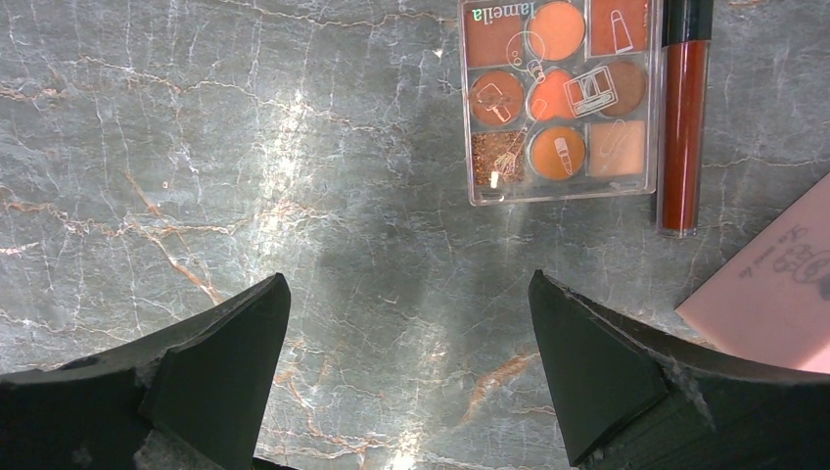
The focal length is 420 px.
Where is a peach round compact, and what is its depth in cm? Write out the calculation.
Location: (563, 58)
Edges: (464, 102), (659, 102)
Size in pixels = 659 - 464 = 195 px
Physical size: about 6.7 cm
Distance from the camera = focal length * physical size / size in pixels = 420 * 6.7 / 195 = 14.4 cm
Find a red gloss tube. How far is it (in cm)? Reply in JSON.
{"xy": [687, 28], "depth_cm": 13.5}
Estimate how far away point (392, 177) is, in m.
0.163
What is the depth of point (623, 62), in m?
0.142
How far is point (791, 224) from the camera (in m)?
0.149
